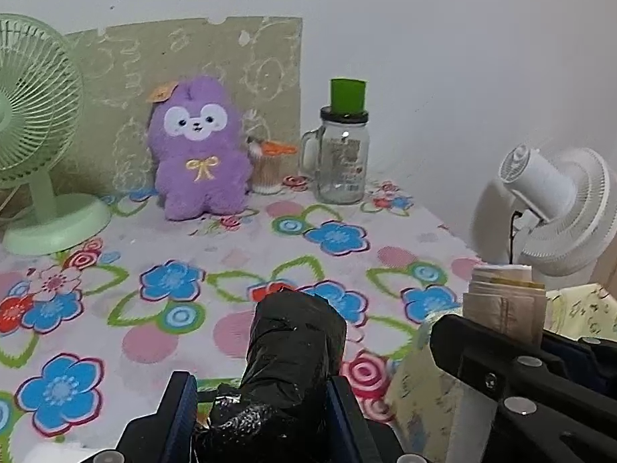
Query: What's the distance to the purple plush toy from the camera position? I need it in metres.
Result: Approx. 0.550 metres.
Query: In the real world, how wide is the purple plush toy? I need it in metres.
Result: Approx. 0.134 metres.
